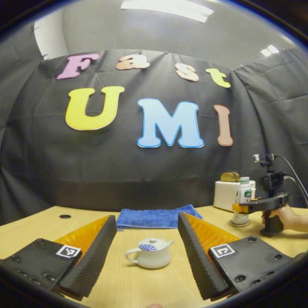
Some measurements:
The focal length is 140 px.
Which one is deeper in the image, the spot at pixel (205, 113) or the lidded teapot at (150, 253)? the spot at pixel (205, 113)
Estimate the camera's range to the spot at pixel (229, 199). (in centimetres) roughly 59.7 centimetres
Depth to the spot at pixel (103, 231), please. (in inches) roughly 4.0 inches
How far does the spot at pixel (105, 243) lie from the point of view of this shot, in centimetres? roughly 9.1 centimetres
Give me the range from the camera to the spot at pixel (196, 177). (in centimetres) roughly 75.0 centimetres
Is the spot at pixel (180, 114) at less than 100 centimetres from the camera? yes
